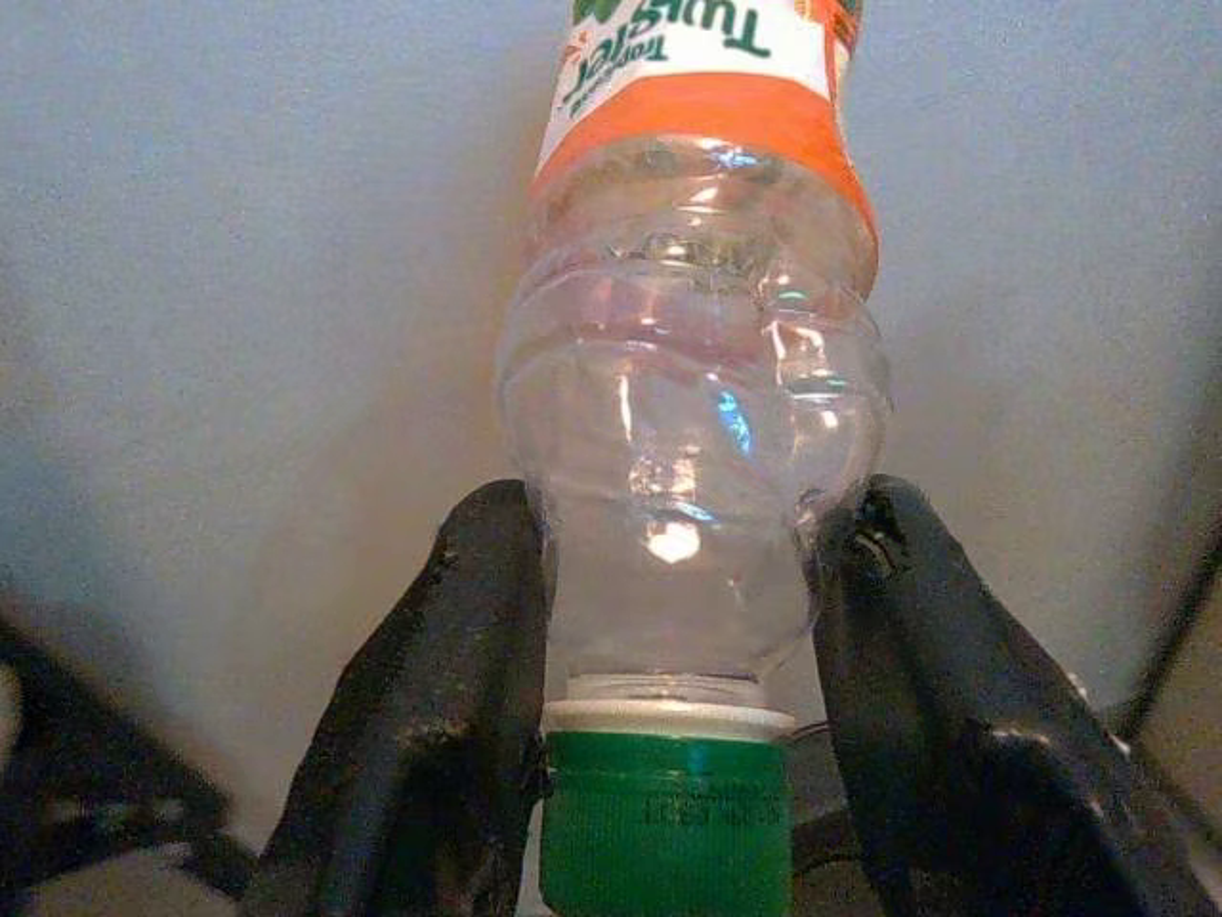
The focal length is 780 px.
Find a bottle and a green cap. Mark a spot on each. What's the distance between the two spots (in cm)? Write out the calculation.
Bottle: at (694, 367), depth ≈ 8.8 cm
Green cap: at (663, 826), depth ≈ 7.7 cm
Difference in the image plane ≈ 4.7 cm
Depth difference = 8.8 - 7.7 = 1.1 cm
Straight-line distance = √(difference in the image plane² + depth difference²) = √(4.7² + 1.1²) = 4.8 cm
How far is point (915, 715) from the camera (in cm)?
6.6
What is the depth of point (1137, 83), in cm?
34.3
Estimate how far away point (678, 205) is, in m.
0.104
